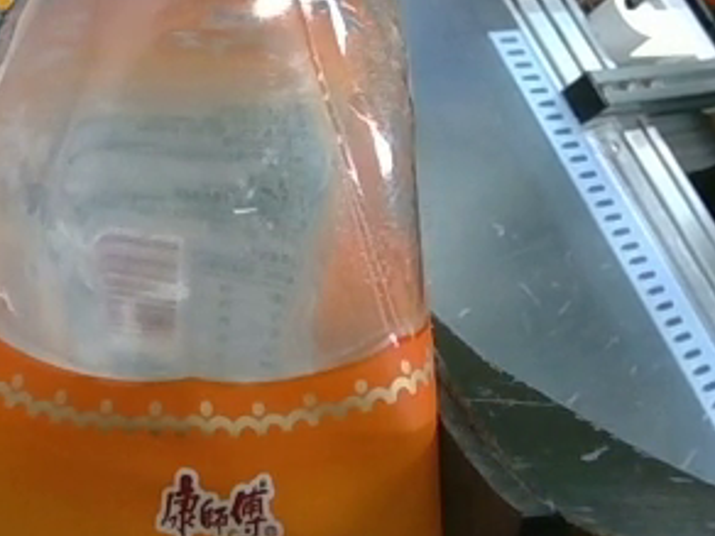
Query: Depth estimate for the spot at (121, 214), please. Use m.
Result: 0.091
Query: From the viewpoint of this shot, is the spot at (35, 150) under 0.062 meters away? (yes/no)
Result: no
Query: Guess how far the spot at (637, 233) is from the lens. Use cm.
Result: 76.0
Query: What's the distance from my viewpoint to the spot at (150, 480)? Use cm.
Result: 9.1
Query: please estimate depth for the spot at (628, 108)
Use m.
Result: 0.808
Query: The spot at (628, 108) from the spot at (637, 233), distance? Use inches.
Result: 4.1
